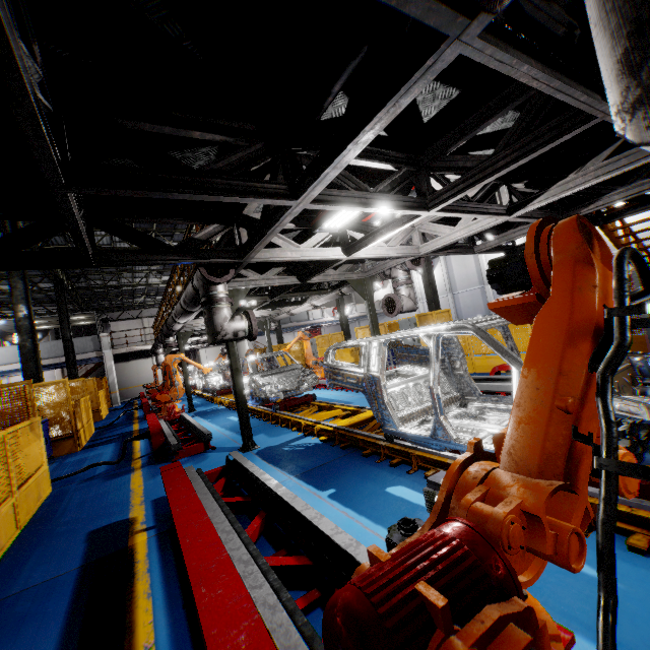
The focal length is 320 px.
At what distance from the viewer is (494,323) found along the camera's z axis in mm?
3578

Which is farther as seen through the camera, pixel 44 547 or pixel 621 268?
pixel 44 547

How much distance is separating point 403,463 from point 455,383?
1.73 meters

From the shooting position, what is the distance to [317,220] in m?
5.48

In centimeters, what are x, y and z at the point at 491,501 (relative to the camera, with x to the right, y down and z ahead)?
(61, 64, 119)

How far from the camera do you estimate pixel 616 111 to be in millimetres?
937

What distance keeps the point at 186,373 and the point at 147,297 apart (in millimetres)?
21643

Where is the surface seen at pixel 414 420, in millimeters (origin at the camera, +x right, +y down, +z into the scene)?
(1355, 1447, 4898)

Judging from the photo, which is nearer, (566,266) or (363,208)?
(566,266)

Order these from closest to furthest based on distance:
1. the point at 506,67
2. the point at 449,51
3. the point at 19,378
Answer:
1. the point at 449,51
2. the point at 506,67
3. the point at 19,378

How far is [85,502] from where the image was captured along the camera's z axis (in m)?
5.48

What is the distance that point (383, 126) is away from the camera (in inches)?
93.7

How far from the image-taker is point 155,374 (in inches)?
916

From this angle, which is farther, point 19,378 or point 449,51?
point 19,378

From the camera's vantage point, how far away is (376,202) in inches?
159

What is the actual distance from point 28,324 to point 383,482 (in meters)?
12.8

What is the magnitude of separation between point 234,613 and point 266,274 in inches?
253

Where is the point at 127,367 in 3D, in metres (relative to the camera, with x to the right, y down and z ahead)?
(-16.81, 3.59, 27.66)

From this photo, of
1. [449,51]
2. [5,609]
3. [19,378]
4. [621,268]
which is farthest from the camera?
[19,378]

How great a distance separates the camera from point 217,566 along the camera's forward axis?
2.14 meters

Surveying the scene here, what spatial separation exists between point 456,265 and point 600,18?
32.8 meters

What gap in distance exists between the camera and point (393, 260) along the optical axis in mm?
7969

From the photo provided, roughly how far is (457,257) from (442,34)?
104 feet
